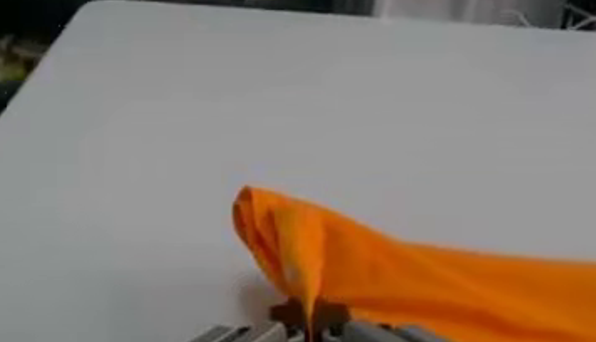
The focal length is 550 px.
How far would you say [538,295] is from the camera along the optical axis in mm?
284

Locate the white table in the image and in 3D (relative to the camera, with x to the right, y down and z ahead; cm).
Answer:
(158, 151), at (-9.6, -1.3, 37.4)

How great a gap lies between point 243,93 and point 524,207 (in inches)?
9.05

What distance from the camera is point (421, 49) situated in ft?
1.83

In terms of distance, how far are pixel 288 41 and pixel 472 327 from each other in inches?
13.98

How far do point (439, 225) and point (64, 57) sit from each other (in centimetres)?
34.8

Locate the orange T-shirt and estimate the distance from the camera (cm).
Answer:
(543,336), 27.0 cm

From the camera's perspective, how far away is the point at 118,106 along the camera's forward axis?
1.369ft

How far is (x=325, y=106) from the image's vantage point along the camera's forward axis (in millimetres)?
446

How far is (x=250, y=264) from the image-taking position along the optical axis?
296 mm

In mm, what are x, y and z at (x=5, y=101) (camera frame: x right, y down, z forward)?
(-968, -230, 1784)

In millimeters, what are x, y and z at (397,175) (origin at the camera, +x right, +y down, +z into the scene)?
(67, 3, 377)

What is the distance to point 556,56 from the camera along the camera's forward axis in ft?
1.88

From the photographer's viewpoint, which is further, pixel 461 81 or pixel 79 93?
pixel 461 81

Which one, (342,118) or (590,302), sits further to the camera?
(342,118)

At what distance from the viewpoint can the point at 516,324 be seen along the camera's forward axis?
0.27 m

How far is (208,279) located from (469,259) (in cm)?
13.8

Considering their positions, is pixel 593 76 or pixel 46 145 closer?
pixel 46 145

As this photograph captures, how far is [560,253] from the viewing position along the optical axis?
0.33 m
